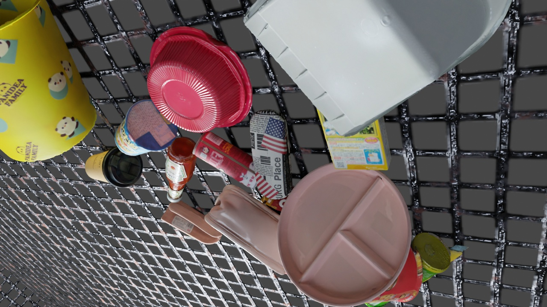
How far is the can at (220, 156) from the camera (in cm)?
72.8
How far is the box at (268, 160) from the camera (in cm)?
66.9
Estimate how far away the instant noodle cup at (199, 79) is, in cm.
64.0
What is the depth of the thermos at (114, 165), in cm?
88.7
